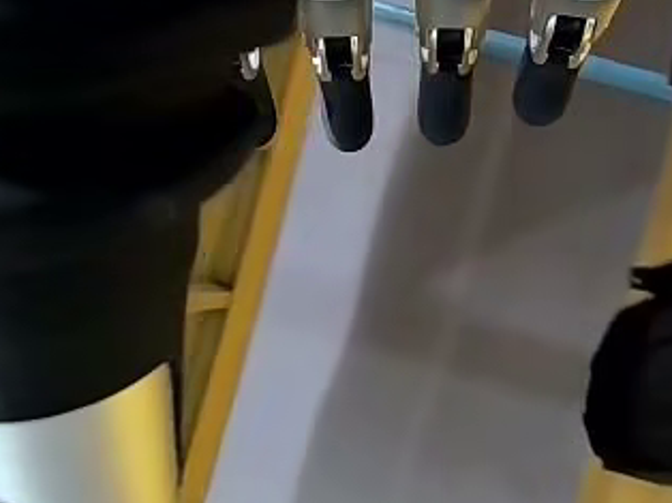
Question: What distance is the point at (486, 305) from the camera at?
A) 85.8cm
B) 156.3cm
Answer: A

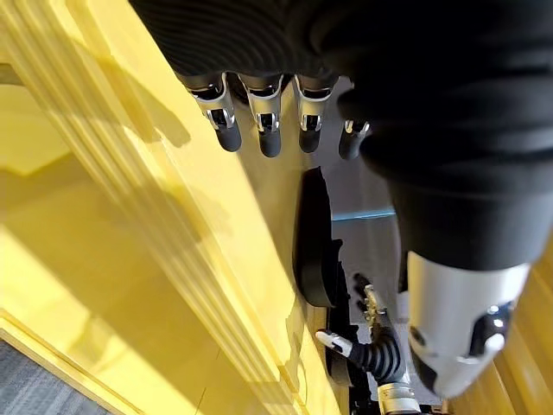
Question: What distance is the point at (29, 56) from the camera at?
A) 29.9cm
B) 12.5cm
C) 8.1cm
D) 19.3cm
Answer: B

